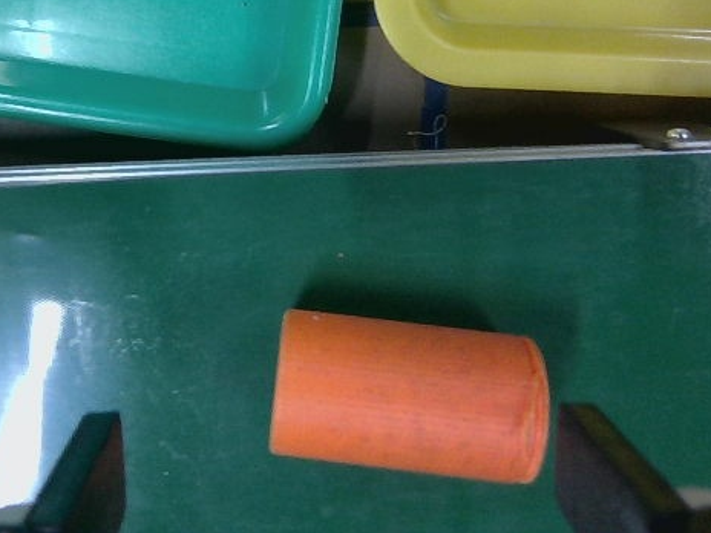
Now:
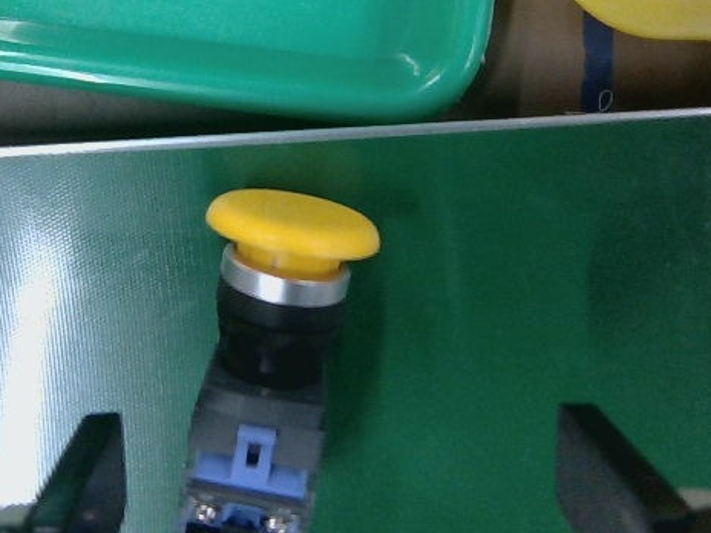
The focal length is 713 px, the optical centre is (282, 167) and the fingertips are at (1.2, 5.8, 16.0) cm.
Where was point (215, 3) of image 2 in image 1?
[123, 42]
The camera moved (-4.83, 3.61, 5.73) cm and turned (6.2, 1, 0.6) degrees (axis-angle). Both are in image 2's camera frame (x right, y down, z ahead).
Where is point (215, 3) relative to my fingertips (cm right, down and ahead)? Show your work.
Match in image 1: (123, 42)
Lens distortion: small
With the camera's turn undone = (123, 42) rotated by (-6.2, -1, -0.6) degrees = (111, 122)
Parallax in y = 122 - 3 = 119 px
Pixels from centre = 122 - 167 = -45 px
Depth = (focal length · move down - pixels from centre · move ahead) / parallax = (713 · 3.61 - (-45) · 5.73) / 119 = (2573.93 - (-257.85)) / 119 = 2831.78 / 119 = 23.8 cm
Right of the camera = (x - centre x) · depth / focal length = (215 - 282) · 23.8 / 713 = -2.2 cm
Down from the camera = (y - centre y) · depth / focal length = (3 - 167) · 23.8 / 713 = -5.5 cm
Offset = (right, down, depth) - fingertips = (-2.2, -5.5, 23.8) - (1.2, 5.8, 16.0) = (-3.4, -11.3, 7.8) cm
Between the fingers? no
